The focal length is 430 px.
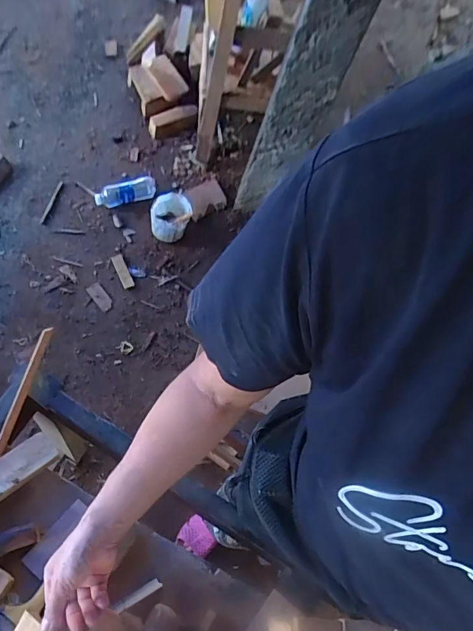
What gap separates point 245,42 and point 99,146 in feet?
1.890

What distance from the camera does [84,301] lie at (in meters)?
1.447

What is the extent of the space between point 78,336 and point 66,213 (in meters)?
0.484

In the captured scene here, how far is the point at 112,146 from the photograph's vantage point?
1.752m

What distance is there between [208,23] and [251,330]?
5.704ft

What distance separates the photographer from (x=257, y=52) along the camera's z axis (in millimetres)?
1581

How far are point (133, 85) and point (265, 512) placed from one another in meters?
1.833

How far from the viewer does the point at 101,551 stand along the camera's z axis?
1.279ft

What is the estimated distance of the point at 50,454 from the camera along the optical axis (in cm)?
53.7

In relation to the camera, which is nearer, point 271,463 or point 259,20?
point 271,463

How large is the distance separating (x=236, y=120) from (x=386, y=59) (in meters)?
0.811

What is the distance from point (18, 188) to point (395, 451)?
1678 mm

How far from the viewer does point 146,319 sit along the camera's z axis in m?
1.480

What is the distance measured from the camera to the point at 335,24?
123.5 cm

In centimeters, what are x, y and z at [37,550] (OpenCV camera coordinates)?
(-27.0, 31.8, 48.2)

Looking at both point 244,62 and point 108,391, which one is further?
point 244,62

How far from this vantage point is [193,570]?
53.6 cm

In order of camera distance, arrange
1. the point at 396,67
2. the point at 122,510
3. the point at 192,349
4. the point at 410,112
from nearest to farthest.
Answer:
the point at 410,112, the point at 122,510, the point at 192,349, the point at 396,67

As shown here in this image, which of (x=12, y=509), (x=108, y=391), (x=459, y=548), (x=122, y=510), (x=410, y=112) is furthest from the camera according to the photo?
(x=108, y=391)

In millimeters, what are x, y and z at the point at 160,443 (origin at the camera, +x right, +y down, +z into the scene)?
(-79, 134, 419)

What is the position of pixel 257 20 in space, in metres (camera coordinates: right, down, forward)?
(0.016, -0.758, 1.514)

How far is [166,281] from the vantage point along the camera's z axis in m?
1.556
